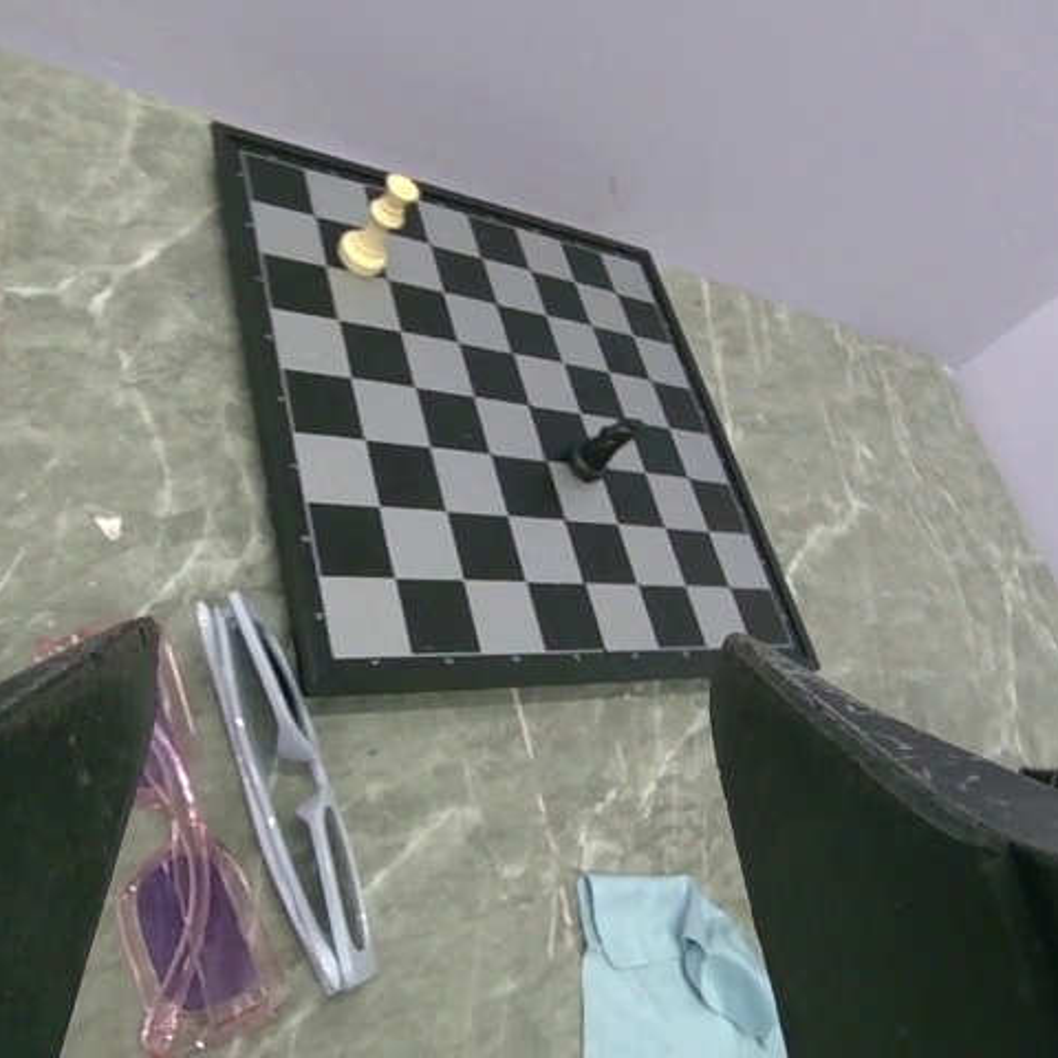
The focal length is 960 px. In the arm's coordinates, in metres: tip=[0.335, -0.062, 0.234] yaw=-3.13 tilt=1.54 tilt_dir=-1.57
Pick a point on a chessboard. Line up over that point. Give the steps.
Chessboard: pixel (488, 571)
Where the gripper would land: (98, 950)
Offset right in the image ~ 0.129 m
Offset up in the image ~ 0.180 m
Image right, in the arm's axes = (cos(yaw), sin(yaw)) = (cos(-3.13), sin(-3.13)) = (-1.000, -0.012)
Image up, in the arm's axes = (-sin(yaw), cos(yaw)) = (0.012, -1.000)
Move = offset right * image right + offset up * image up = 0.129 * (-1.000, -0.012) + 0.180 * (0.012, -1.000) = (-0.127, -0.182) m
Goal = tip + move = (0.335, -0.062) + (-0.127, -0.182) = (0.208, -0.244) m
Length of the move = sqrt((-0.127)**2 + (-0.182)**2) = 0.222 m
Already lined up (within 0.02 m)? 0.222 >= 0.02, so no
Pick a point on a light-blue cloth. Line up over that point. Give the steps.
Light-blue cloth: pixel (675, 981)
Where the gripper would land: (98, 950)
Offset right in the image ~ 0.241 m
Offset up in the image ~ 0.020 m (measured parallel to the ground, though from here the point appears below the landing spot)
Image right, in the arm's axes = (cos(yaw), sin(yaw)) = (cos(-3.13), sin(-3.13)) = (-1.000, -0.012)
Image up, in the arm's axes = (-sin(yaw), cos(yaw)) = (0.012, -1.000)
Move = offset right * image right + offset up * image up = 0.241 * (-1.000, -0.012) + 0.020 * (0.012, -1.000) = (-0.241, -0.023) m
Goal = tip + move = (0.335, -0.062) + (-0.241, -0.023) = (0.094, -0.085) m
Length of the move = sqrt((-0.241)**2 + (-0.023)**2) = 0.242 m
Already lined up (within 0.02 m)? 0.242 >= 0.02, so no
